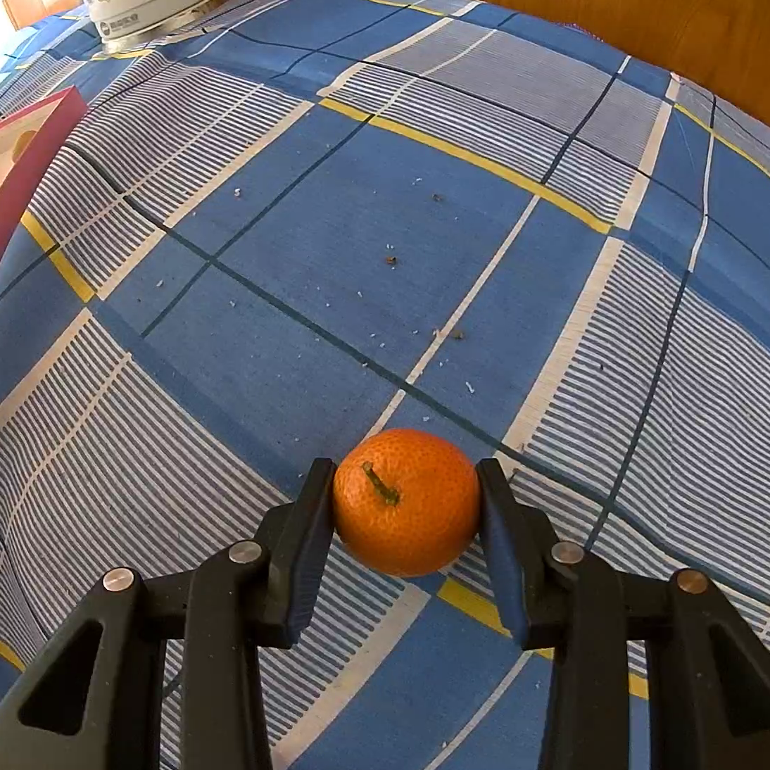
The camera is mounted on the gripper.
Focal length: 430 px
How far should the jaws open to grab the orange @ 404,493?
approximately 3.5 centimeters
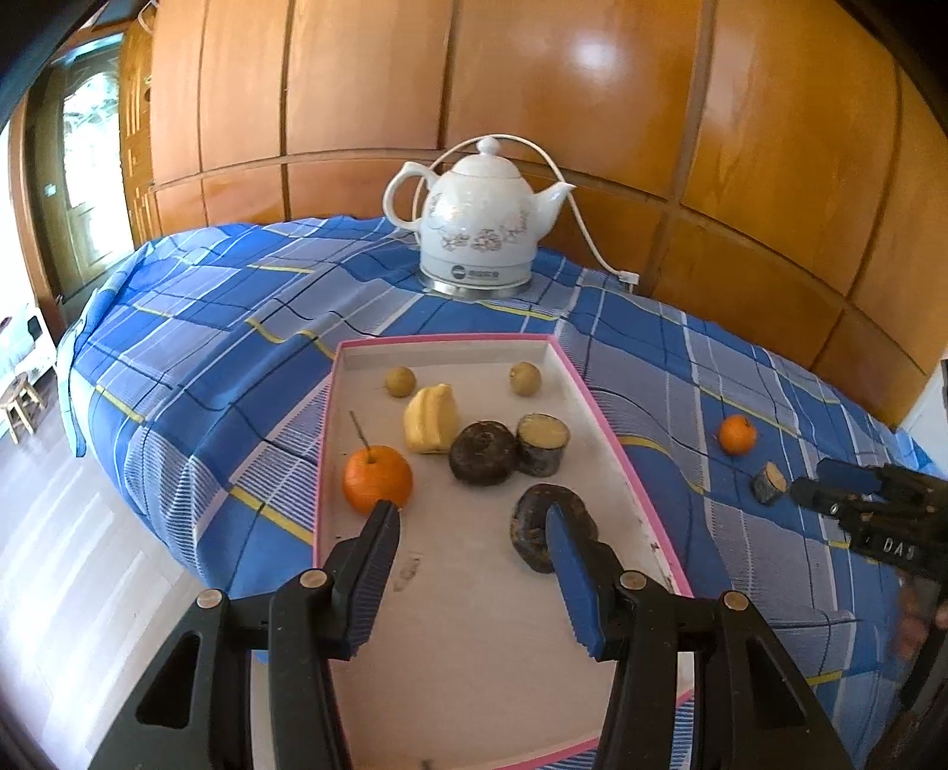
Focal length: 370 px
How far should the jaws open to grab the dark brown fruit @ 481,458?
approximately 4.2 centimeters
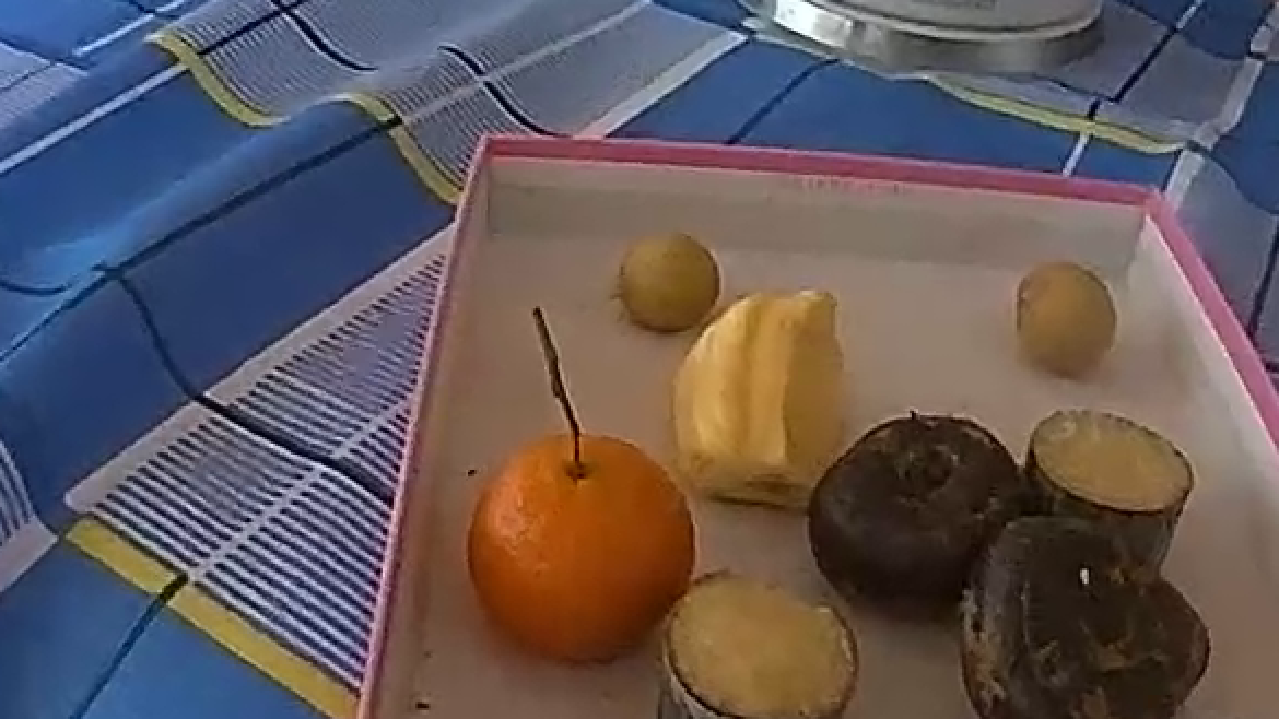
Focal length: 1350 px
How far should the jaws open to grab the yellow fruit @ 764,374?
approximately 3.8 centimeters
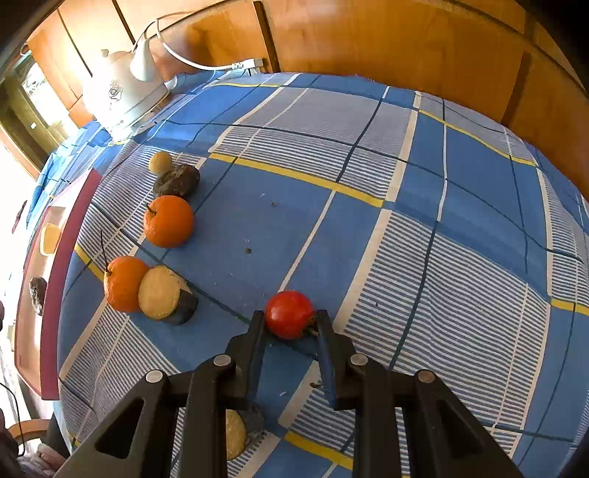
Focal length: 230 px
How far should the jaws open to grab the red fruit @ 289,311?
approximately 2.2 centimeters
